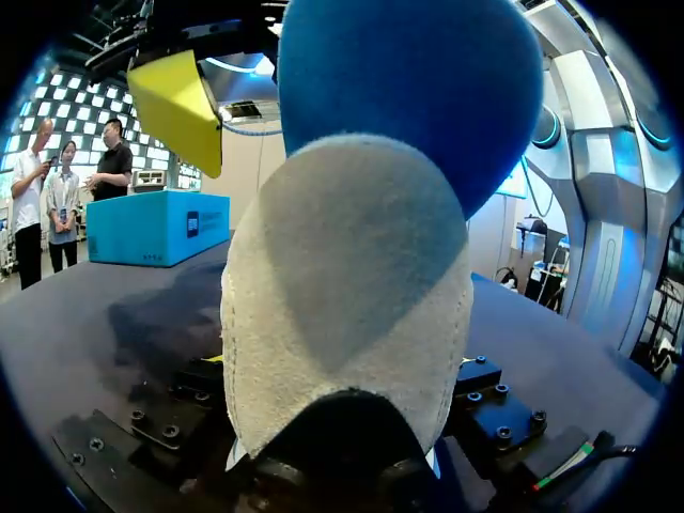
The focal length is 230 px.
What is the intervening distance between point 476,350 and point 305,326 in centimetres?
19.8

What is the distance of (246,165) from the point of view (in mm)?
2215

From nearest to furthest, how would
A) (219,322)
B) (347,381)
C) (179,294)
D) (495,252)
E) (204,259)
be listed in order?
(347,381)
(219,322)
(179,294)
(204,259)
(495,252)

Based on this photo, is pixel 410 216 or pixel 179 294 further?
pixel 179 294

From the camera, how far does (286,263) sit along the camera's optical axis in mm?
41

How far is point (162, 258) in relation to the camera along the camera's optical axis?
0.320m

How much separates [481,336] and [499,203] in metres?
2.563

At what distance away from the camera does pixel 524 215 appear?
2.179m

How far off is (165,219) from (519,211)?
3.328 m

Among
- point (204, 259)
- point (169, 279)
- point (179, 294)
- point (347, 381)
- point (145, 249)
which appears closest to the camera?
point (347, 381)

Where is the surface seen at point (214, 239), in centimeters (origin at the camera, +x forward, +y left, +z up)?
(54.7, 34.3, 5.9)

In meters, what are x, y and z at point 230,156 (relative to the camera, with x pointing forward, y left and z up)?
(2.177, 1.263, 1.208)

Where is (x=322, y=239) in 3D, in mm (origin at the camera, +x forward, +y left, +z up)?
(41, 3, 4)

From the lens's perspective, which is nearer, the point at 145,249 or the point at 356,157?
the point at 356,157

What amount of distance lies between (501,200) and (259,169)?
8.967 feet

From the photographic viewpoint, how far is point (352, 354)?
0.130 feet

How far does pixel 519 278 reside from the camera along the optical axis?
6.899ft

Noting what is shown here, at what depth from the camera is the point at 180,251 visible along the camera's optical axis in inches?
14.32

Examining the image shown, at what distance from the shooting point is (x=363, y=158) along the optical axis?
39 millimetres

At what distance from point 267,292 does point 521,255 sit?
3082 millimetres

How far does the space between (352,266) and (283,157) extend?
2525mm

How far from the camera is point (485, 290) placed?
0.345 m

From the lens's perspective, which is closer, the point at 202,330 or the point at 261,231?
the point at 261,231
